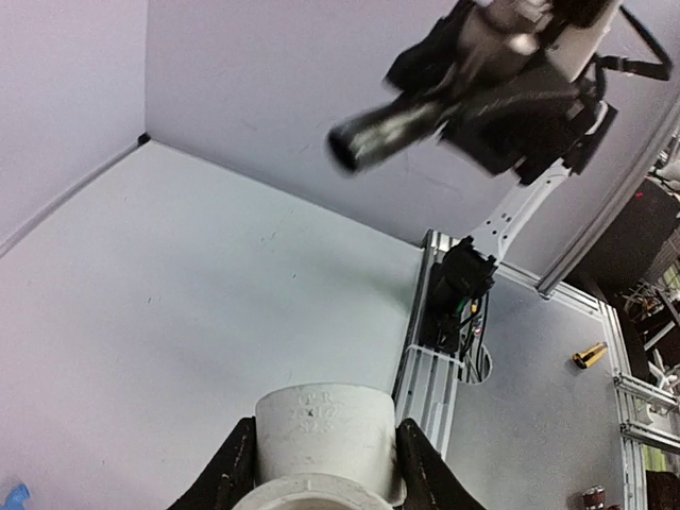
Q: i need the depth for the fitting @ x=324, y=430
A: About 72 mm.
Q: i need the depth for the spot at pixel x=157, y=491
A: About 327 mm.
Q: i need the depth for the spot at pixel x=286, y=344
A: About 521 mm.
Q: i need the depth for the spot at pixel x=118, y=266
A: About 534 mm.
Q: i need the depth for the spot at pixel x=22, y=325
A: About 405 mm.
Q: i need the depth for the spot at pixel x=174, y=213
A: About 654 mm.
